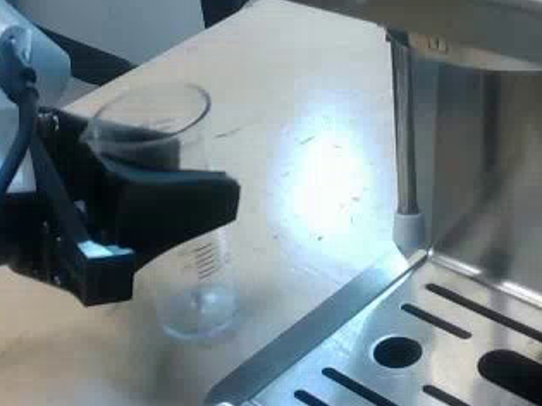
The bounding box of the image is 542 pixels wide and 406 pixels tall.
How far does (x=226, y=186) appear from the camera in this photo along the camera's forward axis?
44.6 centimetres

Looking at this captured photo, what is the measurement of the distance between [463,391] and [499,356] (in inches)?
0.91

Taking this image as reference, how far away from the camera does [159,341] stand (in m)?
0.522

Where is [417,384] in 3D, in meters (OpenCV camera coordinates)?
(0.055, 0.068, 0.390)

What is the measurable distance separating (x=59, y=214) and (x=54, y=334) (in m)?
0.168

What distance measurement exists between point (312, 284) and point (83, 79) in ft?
6.281

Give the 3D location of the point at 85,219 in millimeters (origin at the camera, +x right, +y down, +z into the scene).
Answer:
(-73, 6, 414)

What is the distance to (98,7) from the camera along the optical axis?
2198mm

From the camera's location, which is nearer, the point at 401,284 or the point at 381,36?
the point at 401,284

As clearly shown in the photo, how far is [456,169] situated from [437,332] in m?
0.065

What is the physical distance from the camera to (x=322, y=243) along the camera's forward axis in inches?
22.40

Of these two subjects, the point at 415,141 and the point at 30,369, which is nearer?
the point at 415,141

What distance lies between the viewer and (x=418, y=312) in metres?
0.425

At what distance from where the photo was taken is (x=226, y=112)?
0.708 m

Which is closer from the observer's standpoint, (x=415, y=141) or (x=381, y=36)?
(x=415, y=141)

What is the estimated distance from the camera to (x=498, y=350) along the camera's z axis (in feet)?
1.312

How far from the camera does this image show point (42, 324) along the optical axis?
0.547m
